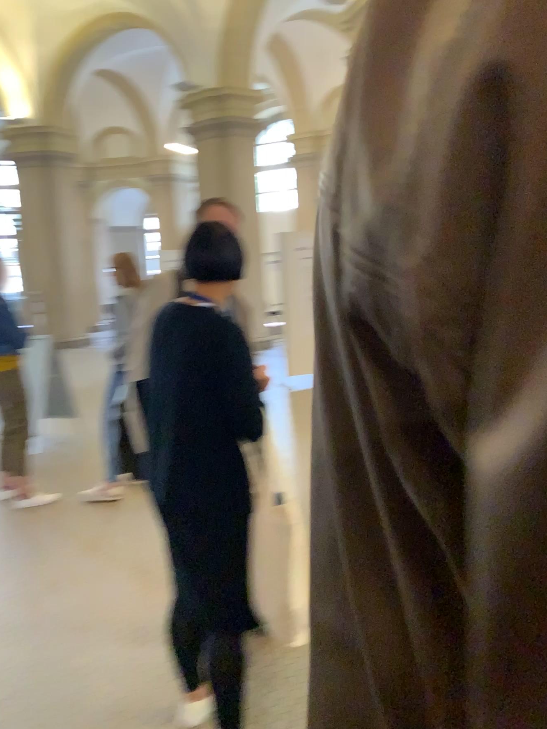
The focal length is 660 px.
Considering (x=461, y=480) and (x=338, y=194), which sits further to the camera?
(x=338, y=194)

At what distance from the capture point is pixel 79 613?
2924mm

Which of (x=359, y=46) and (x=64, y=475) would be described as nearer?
(x=359, y=46)

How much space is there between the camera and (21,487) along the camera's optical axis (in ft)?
14.6

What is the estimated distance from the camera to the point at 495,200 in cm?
16

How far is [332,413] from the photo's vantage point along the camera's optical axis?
0.86 feet

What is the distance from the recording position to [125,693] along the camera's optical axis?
7.72 ft

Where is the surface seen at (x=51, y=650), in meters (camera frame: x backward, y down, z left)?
(-2.65, 1.15, 0.89)

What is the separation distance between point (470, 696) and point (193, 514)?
1722 mm

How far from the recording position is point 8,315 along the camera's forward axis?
4.33 metres

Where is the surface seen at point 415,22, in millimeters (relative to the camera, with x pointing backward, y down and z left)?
(-167, -88, -36)

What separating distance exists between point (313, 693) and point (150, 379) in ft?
5.42

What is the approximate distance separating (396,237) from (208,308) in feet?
5.44

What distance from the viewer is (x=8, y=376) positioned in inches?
171

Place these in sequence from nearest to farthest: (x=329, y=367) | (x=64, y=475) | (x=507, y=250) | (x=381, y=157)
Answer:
(x=507, y=250) → (x=381, y=157) → (x=329, y=367) → (x=64, y=475)

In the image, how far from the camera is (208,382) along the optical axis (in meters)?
1.77

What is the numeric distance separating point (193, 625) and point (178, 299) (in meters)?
0.99

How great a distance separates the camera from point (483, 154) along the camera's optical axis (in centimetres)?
16

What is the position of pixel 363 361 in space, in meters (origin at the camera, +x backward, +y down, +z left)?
(-0.19, 0.00, -0.03)

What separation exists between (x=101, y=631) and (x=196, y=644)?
941 millimetres

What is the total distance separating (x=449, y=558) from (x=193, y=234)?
1.78 meters

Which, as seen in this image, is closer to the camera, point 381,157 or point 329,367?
point 381,157

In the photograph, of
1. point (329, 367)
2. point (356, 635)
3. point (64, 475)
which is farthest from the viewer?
point (64, 475)
